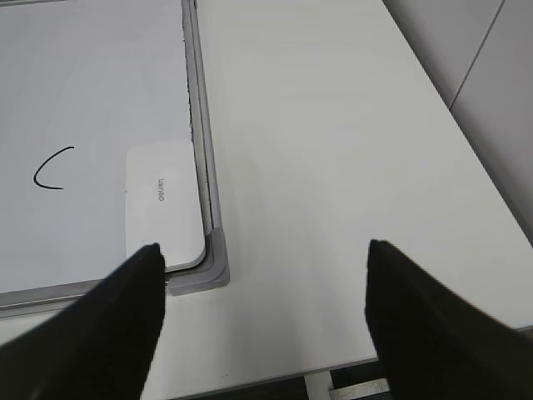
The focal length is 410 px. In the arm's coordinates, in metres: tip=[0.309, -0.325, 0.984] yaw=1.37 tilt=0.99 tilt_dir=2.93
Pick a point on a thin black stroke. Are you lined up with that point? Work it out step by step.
Thin black stroke: pixel (65, 149)
Where the gripper would land, going straight down: (256, 374)
Error right in the image ≈ -0.190 m
Error up in the image ≈ 0.213 m
Image right, in the arm's axes = (cos(yaw), sin(yaw)) = (cos(1.37), sin(1.37)) = (0.199, 0.980)
Image up, in the arm's axes = (-sin(yaw), cos(yaw)) = (-0.980, 0.199)
Move = error right × image right + error up × image up = -0.190 × (0.199, 0.980) + 0.213 × (-0.980, 0.199) = (-0.247, -0.144) m
Target = tip + move = (0.309, -0.325) + (-0.247, -0.144) = (0.062, -0.469) m
Length of the move = √((-0.247)² + (-0.144)²) = 0.286 m
Lined up (within 0.02 m)? 0.286 ≥ 0.02, so no
